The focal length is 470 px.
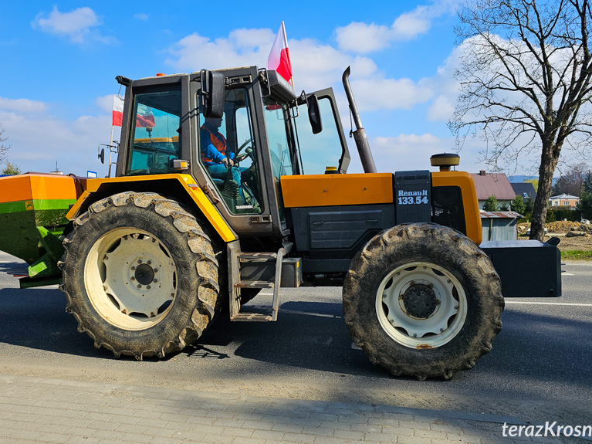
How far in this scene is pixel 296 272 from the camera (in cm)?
448

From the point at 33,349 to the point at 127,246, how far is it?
1509mm

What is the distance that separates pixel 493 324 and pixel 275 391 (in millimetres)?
1810

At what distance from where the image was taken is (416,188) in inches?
176

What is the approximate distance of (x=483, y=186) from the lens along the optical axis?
65.5 m

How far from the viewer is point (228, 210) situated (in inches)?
184

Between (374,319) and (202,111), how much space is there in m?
2.57

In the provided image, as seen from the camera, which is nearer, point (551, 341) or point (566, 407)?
point (566, 407)

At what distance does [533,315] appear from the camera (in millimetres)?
5982

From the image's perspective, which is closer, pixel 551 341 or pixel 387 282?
pixel 387 282

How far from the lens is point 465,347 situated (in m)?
3.76

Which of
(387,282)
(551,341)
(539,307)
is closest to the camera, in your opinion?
(387,282)

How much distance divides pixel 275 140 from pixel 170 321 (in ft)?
6.88

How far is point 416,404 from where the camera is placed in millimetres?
3380

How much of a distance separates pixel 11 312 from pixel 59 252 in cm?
209

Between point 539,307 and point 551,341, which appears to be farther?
point 539,307

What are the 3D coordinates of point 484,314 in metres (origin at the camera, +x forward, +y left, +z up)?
(3.73, -1.51, -0.74)

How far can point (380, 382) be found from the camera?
380 centimetres

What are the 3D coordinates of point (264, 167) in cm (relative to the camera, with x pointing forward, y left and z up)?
(462, 31, 54)

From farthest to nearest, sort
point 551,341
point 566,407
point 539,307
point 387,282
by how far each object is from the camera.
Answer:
point 539,307
point 551,341
point 387,282
point 566,407

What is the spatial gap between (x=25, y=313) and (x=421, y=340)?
5.36 meters

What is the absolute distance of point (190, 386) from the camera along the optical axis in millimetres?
3808

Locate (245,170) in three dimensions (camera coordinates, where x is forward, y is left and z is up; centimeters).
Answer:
(470, 50, 52)
